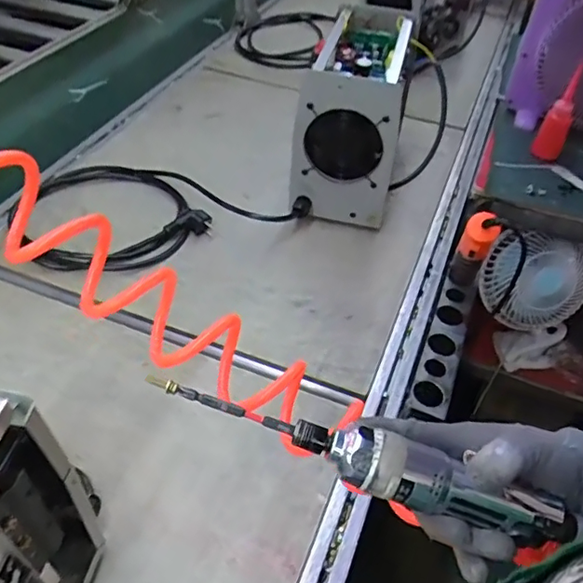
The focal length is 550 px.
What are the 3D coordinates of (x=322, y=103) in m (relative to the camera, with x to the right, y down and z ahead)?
(0.042, -0.253, 0.753)

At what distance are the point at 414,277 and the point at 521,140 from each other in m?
0.436

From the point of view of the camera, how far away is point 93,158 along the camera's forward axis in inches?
38.28

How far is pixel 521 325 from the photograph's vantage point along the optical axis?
107.9 centimetres

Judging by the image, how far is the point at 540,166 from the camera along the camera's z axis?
970 mm

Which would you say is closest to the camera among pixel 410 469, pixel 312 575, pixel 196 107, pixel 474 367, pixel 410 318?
pixel 410 469

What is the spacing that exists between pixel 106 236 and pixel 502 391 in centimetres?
102.4

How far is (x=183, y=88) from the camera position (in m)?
1.207

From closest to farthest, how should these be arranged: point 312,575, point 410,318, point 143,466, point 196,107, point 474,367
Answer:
1. point 312,575
2. point 143,466
3. point 410,318
4. point 196,107
5. point 474,367

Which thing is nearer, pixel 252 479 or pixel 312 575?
pixel 312 575

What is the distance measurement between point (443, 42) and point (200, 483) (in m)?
1.356

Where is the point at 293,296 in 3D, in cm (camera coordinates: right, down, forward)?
(0.3, 0.7, 78.5)

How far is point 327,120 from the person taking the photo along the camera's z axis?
77.1 centimetres

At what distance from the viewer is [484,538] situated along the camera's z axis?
34.4 centimetres

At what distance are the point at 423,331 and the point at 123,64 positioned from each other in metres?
1.128

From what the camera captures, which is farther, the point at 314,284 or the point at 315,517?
the point at 314,284

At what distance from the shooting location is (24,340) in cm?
68.9

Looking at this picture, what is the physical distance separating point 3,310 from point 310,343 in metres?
0.404

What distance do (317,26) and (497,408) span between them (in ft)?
3.396

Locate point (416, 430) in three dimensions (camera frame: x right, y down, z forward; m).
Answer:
(0.085, 0.095, 0.375)

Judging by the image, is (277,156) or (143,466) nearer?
(143,466)

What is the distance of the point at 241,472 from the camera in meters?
0.625

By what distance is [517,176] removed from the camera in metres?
0.932
